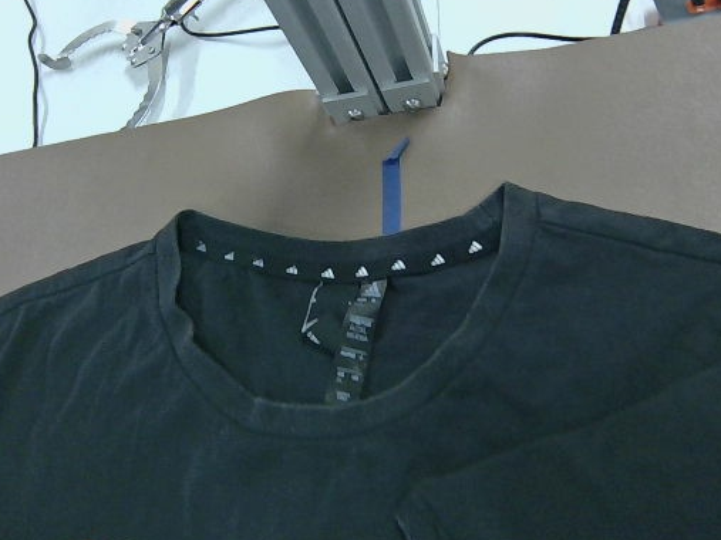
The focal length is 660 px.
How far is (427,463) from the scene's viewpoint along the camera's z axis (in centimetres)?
28.5

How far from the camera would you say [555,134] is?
0.330 metres

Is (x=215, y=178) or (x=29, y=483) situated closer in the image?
(x=29, y=483)

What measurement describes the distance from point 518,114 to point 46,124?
476 millimetres

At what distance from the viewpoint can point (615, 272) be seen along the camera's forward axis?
0.290 m

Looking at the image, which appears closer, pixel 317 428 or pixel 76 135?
pixel 317 428

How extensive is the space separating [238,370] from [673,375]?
0.660 feet

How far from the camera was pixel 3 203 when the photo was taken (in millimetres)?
439

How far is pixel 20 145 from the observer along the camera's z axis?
0.624 meters

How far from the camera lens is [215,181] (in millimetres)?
389

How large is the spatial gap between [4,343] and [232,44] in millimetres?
332

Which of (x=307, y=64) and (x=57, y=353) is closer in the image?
(x=307, y=64)

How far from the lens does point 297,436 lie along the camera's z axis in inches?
12.08

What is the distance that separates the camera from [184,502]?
31.5cm

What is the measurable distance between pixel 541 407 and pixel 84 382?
238mm

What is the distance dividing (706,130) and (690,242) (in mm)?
62

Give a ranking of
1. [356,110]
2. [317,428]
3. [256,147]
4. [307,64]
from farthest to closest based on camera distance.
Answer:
[256,147] > [356,110] > [307,64] > [317,428]

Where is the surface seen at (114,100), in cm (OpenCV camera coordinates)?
(-22.5, -15.6, 60.9)

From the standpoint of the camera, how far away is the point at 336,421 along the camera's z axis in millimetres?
303

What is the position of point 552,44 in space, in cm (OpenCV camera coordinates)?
(14.2, -16.7, 47.8)

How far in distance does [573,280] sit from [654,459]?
82 mm

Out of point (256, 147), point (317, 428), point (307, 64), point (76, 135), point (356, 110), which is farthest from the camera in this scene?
point (76, 135)

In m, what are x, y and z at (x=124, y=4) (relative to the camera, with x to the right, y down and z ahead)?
(-0.237, -0.267, 0.663)
